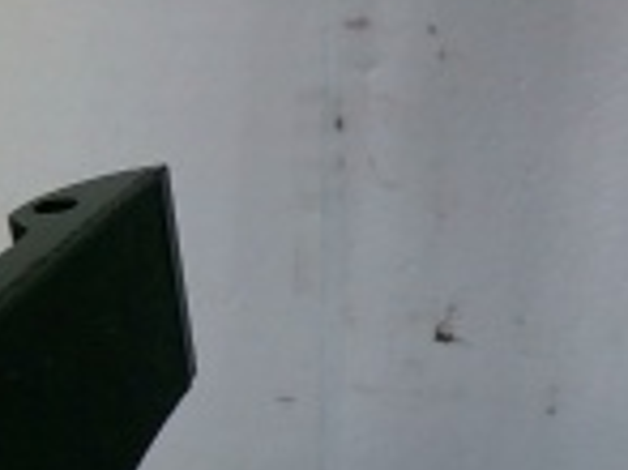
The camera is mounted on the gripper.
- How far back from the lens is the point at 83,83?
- Depth: 31.9 cm.
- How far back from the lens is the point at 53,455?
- Depth: 8.2 cm.
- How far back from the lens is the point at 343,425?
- Depth: 31.7 cm.
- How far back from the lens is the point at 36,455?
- Depth: 8.0 cm.
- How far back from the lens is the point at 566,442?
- Depth: 29.8 cm.
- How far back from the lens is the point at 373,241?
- Depth: 30.2 cm.
